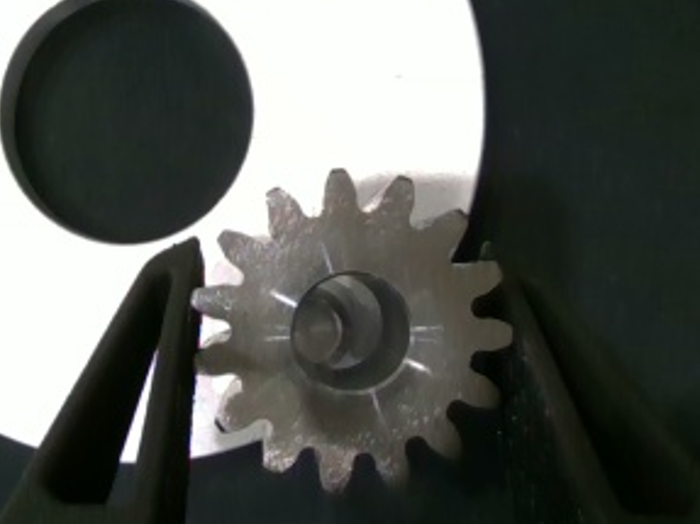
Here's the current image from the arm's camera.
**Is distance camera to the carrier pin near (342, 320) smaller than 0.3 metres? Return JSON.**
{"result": true}

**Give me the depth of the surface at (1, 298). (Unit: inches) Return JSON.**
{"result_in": 5.9}

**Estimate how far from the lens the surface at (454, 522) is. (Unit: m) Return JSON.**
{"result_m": 0.160}

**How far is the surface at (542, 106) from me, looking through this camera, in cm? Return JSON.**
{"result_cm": 15.9}

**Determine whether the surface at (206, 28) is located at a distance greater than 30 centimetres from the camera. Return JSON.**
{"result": false}

